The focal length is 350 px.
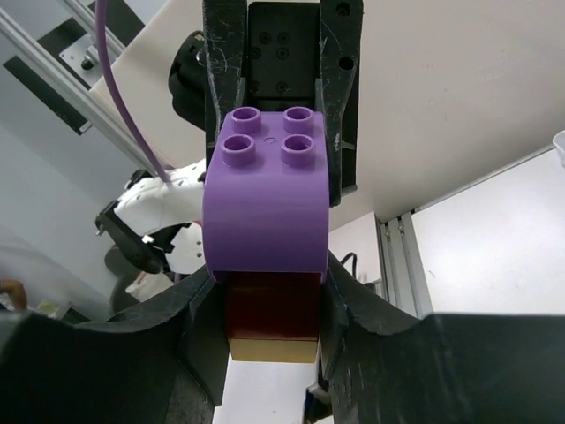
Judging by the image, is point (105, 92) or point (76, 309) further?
point (76, 309)

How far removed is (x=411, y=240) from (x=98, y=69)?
798 mm

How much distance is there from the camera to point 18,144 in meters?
2.355

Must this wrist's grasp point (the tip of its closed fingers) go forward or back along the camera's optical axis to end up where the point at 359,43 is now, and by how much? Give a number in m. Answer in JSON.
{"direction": "forward", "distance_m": 0.022}

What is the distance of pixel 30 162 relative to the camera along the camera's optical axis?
2.383 metres

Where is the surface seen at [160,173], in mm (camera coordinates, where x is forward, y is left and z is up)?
(371, 140, 39)

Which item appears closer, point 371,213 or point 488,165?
point 488,165

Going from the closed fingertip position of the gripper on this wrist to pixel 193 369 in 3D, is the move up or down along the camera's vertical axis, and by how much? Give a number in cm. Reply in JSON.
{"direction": "down", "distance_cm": 1.8}

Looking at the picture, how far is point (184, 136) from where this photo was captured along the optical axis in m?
0.674

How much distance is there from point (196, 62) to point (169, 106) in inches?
16.64

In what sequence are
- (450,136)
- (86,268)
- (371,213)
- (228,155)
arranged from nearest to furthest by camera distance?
1. (228,155)
2. (450,136)
3. (371,213)
4. (86,268)

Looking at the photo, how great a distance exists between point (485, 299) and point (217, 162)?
0.463m

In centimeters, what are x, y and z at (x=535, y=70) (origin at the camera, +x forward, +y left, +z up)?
(53.8, -38.6, 21.9)

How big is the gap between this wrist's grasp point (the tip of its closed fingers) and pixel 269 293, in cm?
4.0

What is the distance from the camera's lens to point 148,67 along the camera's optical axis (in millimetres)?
605

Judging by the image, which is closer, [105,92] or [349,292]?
[349,292]

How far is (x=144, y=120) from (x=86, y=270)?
89.55 inches

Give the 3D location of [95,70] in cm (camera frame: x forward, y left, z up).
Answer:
(81.0, 46.0, 32.9)

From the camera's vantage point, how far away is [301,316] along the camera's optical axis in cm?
11.1

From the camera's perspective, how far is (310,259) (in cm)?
8.9

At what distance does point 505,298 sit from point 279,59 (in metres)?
0.413

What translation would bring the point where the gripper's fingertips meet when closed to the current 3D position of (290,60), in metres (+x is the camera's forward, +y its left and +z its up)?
(0.039, -0.006, 0.100)

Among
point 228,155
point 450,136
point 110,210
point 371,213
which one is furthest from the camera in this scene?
point 371,213

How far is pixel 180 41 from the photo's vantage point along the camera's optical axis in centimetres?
56.8

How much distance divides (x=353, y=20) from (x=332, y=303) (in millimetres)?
146

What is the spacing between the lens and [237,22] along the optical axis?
17.3cm

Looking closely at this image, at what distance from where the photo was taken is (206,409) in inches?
3.59
